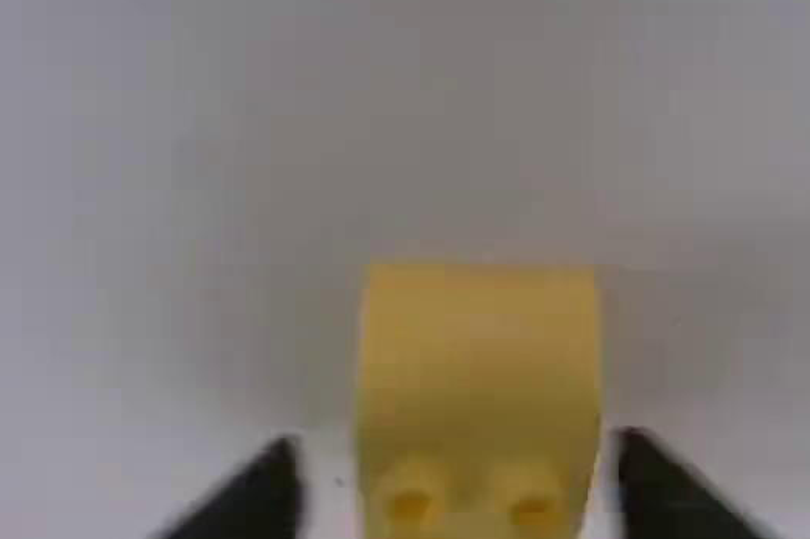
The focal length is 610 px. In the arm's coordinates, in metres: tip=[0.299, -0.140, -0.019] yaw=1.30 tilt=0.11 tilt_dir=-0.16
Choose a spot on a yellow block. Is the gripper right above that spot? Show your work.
Yellow block: pixel (476, 396)
Where the gripper would land: (461, 465)
Gap right in the image ≈ 0.003 m
Gap up in the image ≈ 0.024 m
Image right, in the arm's axes = (cos(yaw), sin(yaw)) = (cos(1.30), sin(1.30)) = (0.267, 0.964)
Image up, in the arm's axes = (-sin(yaw), cos(yaw)) = (-0.964, 0.267)
Move = gap right * image right + gap up * image up = 0.003 * (0.267, 0.964) + 0.024 * (-0.964, 0.267) = (-0.022, 0.009) m
Target = tip + move = (0.299, -0.140) + (-0.022, 0.009) = (0.277, -0.131) m
Distance to move = sqrt((-0.022)^2 + 0.009^2) = 0.024 m
Lined up (within 0.02 m)? 0.024 >= 0.02, so no
